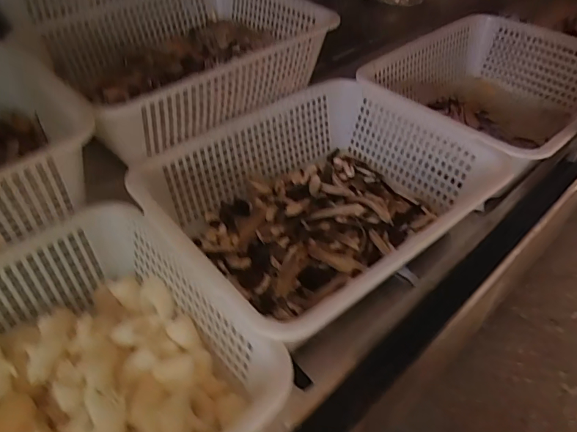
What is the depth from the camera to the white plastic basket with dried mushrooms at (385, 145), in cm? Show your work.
Opposite edges: (193, 281), (424, 106)
Physical size parallel to the image plane ~ 36.3 cm
Apparent size = sqrt((424 - 193)**2 + (281 - 106)**2) = 290 px
Focal length ~ 450 px
Distance = focal length * physical size / apparent size = 450 * 36.3 / 290 = 56.3 cm
